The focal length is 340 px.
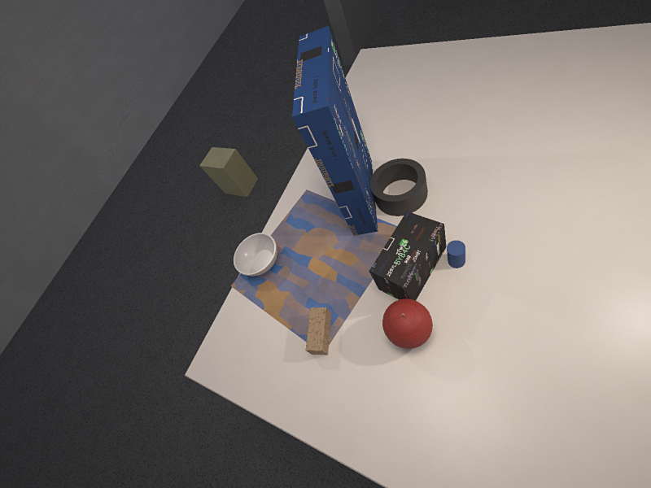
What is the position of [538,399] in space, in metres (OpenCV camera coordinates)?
(0.277, 0.203, 0.438)

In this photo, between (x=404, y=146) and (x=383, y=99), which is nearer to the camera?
(x=404, y=146)

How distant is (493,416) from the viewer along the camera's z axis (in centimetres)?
44.5

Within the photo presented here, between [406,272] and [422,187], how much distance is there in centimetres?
18.9

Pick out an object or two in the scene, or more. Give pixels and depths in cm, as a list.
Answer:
- bowl (255, 254): 71.8 cm
- box (318, 331): 55.6 cm

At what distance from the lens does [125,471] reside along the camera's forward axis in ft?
4.750

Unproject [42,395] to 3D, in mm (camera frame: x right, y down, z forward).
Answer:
(-1526, 819, 1820)

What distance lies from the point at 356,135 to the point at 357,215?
0.142m

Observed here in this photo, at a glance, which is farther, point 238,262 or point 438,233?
point 238,262

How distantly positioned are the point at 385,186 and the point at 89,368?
1.946 metres

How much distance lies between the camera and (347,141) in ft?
1.623

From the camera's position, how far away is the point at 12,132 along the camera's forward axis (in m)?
2.049

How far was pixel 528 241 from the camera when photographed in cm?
54.4

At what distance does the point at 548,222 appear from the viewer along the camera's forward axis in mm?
549

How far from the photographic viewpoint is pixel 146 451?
4.790 feet

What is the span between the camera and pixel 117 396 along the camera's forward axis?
65.14 inches

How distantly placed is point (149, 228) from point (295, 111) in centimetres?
213.7

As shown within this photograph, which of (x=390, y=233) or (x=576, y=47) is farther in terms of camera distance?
(x=576, y=47)
